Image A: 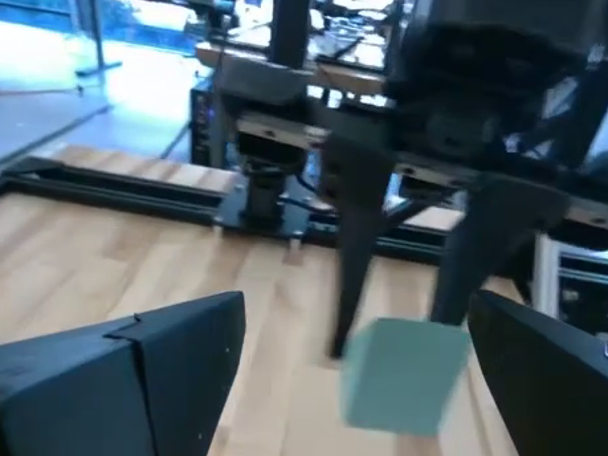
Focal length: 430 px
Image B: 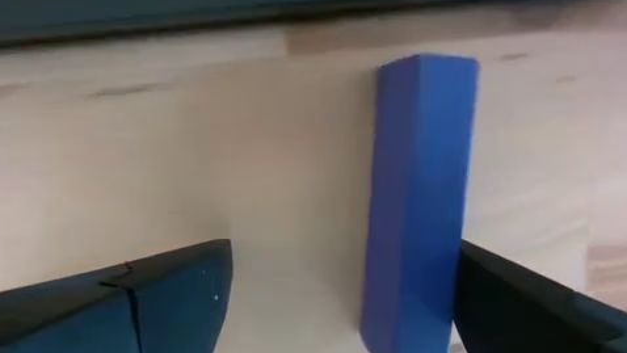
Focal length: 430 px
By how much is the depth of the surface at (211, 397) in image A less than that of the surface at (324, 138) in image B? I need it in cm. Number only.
2.9
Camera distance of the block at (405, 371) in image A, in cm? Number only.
12.8
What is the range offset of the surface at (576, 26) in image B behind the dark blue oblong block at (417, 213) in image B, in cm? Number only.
2.5
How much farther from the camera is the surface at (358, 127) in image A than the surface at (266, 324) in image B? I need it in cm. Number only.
4.6
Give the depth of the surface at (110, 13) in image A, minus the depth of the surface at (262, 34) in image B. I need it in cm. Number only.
384.6
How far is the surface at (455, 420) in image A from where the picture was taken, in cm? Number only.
38.1
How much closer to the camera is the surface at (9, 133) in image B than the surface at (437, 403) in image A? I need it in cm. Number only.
3.1
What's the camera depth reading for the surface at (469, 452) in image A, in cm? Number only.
35.5
